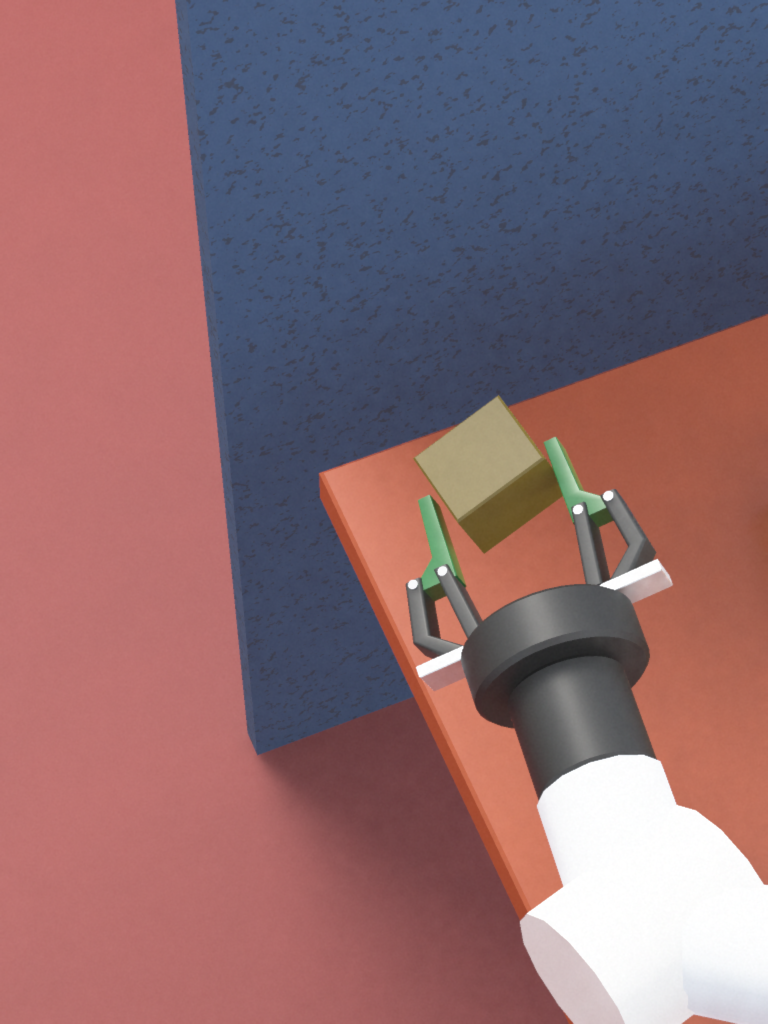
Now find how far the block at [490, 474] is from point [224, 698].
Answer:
0.88 metres
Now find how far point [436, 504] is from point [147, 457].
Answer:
0.96 metres
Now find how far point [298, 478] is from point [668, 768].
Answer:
0.44 metres
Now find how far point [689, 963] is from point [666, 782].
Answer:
0.09 metres
